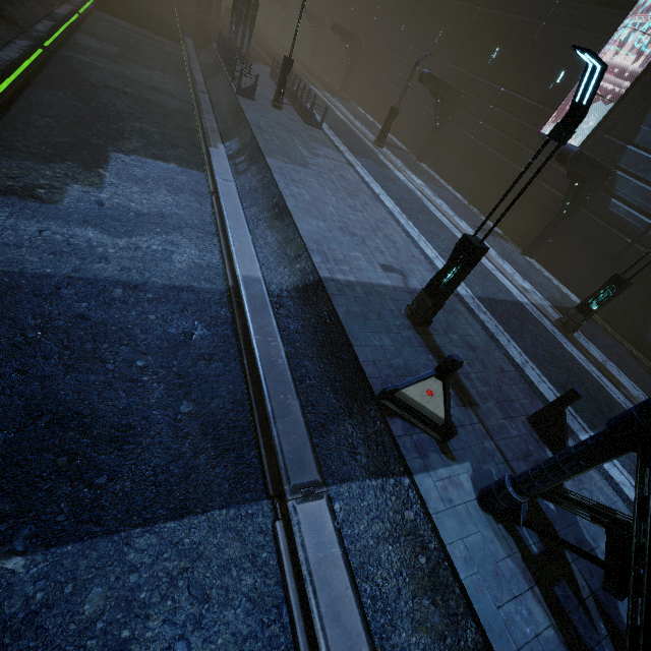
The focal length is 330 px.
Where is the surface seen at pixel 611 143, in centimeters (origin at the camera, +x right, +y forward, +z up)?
(1320, 1501, 837)

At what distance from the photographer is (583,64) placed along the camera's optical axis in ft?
53.5

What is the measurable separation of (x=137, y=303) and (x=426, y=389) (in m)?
6.19

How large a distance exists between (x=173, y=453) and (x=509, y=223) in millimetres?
21089

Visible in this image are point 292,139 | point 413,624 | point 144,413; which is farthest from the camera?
point 292,139

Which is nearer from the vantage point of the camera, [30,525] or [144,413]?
[30,525]

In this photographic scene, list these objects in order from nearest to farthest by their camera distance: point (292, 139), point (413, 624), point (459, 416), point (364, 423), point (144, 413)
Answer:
point (413, 624)
point (144, 413)
point (364, 423)
point (459, 416)
point (292, 139)

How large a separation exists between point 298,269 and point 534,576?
25.6 ft

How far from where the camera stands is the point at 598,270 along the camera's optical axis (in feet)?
50.7

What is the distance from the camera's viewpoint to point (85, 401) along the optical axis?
5.22 metres

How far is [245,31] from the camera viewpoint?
25.3 meters

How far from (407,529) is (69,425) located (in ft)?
17.7

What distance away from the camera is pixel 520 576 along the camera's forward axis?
482 cm

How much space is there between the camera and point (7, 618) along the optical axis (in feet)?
11.3

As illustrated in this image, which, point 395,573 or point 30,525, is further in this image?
point 395,573

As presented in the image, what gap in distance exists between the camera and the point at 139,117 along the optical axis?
44.5 ft

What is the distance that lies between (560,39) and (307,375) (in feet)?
74.9

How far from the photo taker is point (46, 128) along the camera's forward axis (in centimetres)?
1027

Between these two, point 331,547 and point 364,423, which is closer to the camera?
point 331,547

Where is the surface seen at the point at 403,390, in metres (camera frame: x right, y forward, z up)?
(1.46, 6.11, -1.21)

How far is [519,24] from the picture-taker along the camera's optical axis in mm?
19047

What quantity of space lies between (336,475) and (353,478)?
1.01ft

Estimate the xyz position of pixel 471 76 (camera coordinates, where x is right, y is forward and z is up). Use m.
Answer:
(9.77, 21.80, 16.65)
